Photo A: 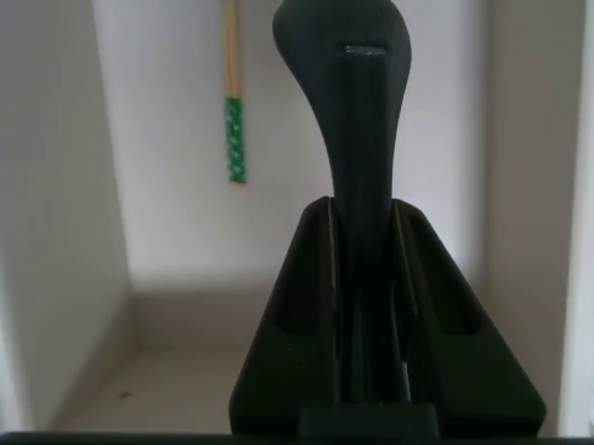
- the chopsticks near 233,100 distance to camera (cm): 33.3
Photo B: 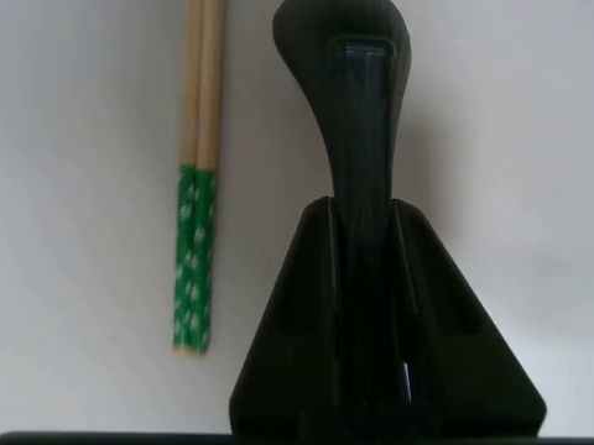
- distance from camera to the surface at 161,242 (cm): 15.9
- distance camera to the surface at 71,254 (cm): 16.0
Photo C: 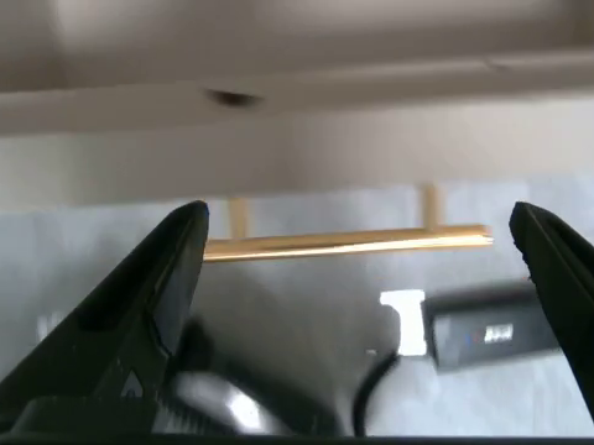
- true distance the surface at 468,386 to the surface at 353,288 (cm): 26.0
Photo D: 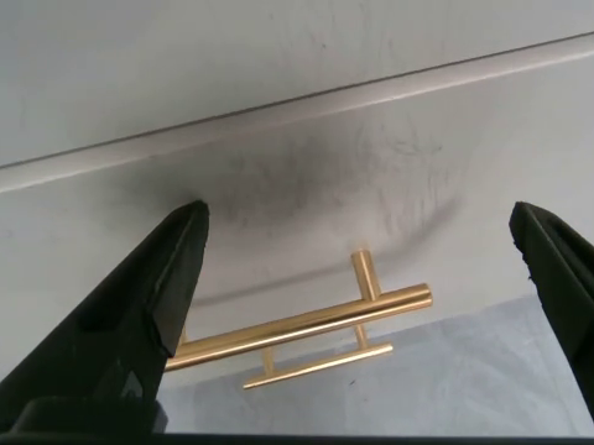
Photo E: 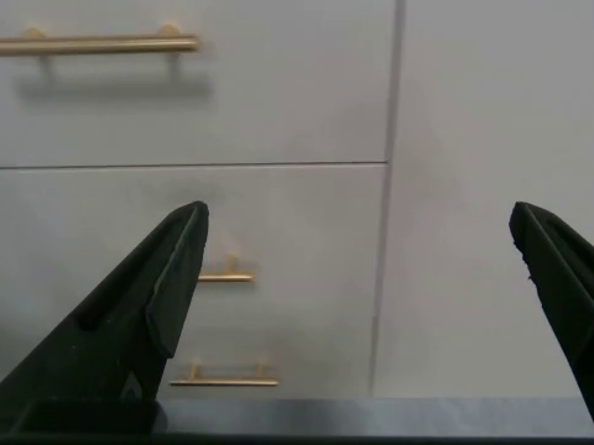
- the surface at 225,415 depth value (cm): 73.0
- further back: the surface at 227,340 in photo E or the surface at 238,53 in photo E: surface at 227,340 in photo E
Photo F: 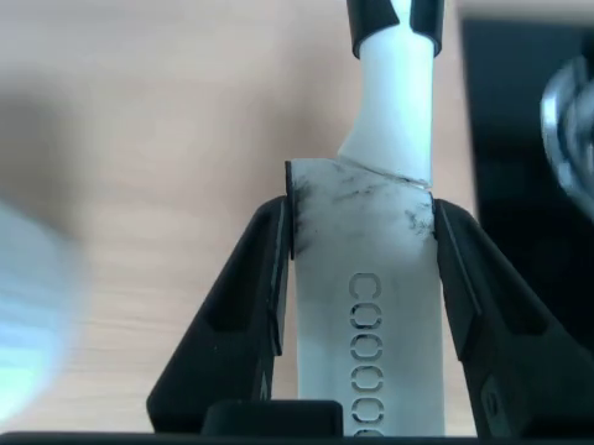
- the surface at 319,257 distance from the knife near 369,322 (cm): 2.5
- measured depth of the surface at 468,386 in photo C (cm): 65.4
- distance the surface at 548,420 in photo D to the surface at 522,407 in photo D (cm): 3.7
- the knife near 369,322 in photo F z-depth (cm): 12.6
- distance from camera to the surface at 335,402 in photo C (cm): 68.3
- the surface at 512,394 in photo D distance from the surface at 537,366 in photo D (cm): 5.7
